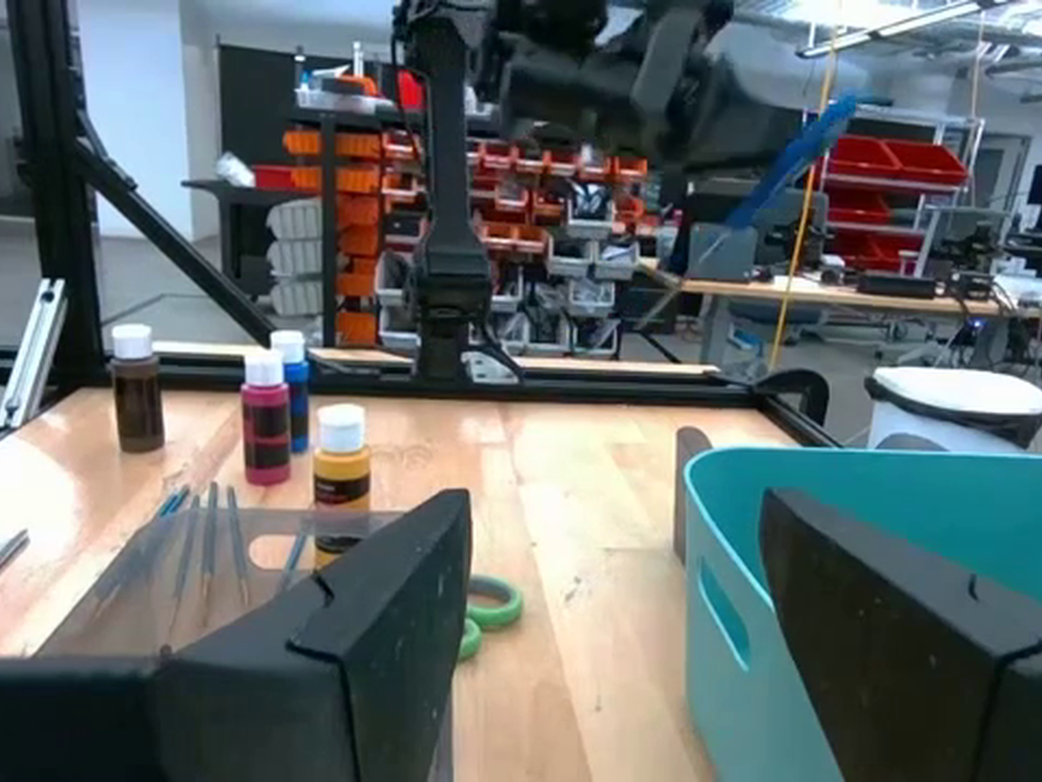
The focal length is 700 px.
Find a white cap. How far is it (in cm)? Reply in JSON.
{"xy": [341, 415], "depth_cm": 43.0}
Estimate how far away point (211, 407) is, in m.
0.674
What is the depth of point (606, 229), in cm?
231.2
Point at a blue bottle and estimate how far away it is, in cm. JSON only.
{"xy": [289, 344], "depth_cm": 56.5}
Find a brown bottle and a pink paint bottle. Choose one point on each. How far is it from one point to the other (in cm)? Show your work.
Brown bottle: pixel (135, 361), depth: about 54.3 cm
Pink paint bottle: pixel (265, 389), depth: about 51.6 cm
Offset in the image plane: about 11.5 cm
Depth offset = 54.3 - 51.6 = 2.7 cm
Straight-line distance = sqrt(offset in the image plane^2 + depth offset^2) = sqrt(11.5^2 + 2.7^2) = 11.8 cm
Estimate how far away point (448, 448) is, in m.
0.625
